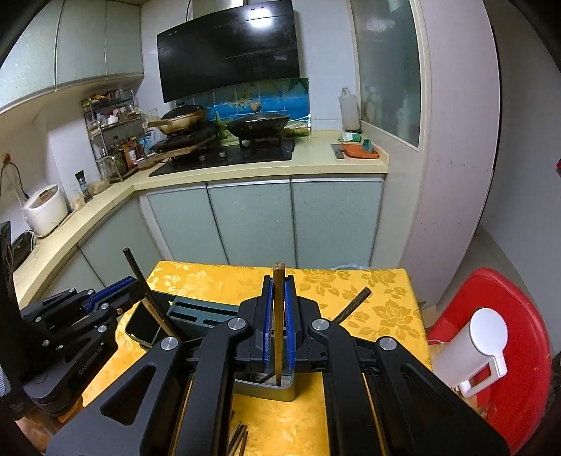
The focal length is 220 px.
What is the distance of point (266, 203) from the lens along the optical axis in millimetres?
907

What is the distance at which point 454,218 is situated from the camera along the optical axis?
541 millimetres

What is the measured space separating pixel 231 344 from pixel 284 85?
4.414ft

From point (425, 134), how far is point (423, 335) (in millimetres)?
478

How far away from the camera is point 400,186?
64.4 centimetres

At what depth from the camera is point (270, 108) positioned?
3.809ft

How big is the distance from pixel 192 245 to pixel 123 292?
3.345ft

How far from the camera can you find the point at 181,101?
1145 millimetres

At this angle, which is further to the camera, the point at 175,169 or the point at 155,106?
the point at 155,106

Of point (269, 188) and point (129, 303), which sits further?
point (269, 188)

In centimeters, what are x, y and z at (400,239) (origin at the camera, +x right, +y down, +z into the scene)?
(42.5, 3.2, 66.7)

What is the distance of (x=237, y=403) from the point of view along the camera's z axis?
25.5 cm

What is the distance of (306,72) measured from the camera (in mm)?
1008

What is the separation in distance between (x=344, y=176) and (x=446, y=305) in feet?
2.610

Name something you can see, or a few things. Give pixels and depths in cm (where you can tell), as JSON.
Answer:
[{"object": "white jug", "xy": [473, 351]}, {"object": "red stool", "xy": [519, 337]}, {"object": "brown chopstick", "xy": [279, 316]}, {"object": "holder", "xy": [196, 312], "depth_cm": 22.6}]

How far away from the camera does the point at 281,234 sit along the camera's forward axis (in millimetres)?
994

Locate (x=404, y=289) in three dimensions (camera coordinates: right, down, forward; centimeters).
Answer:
(27.7, 12.9, 40.2)

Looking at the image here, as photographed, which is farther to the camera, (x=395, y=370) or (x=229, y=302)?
(x=229, y=302)
